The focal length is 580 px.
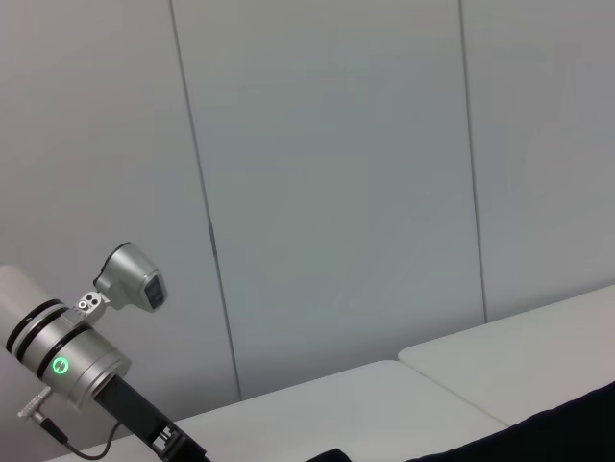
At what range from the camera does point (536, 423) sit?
1.951 ft

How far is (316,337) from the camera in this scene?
83.7 centimetres

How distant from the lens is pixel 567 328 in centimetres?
82.9

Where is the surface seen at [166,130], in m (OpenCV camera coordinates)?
(-0.182, -0.128, 0.727)

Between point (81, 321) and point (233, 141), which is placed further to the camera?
point (233, 141)

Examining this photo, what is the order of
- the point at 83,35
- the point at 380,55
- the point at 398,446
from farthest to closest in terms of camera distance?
the point at 380,55
the point at 83,35
the point at 398,446

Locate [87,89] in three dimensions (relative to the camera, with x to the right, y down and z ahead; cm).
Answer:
(-26.5, -16.8, 69.1)

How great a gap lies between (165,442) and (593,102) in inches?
31.67

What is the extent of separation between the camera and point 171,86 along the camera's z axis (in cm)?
71.9

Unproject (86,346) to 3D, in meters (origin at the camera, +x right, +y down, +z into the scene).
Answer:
(-0.184, 0.092, 0.476)

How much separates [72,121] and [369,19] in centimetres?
40.0

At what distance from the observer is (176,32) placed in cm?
71.1

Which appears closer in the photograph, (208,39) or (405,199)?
(208,39)

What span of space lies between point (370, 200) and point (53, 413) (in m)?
0.498

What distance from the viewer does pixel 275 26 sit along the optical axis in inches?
29.35

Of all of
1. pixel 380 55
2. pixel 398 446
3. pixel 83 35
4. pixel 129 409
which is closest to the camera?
pixel 129 409

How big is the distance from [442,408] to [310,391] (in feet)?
0.568

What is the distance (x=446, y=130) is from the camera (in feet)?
2.775

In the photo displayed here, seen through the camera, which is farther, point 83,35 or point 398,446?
point 83,35

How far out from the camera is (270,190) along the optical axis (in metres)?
0.781

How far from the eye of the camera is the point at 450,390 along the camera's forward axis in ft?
2.294

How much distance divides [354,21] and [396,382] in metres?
0.473

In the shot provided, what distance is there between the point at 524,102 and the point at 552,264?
26.4 centimetres
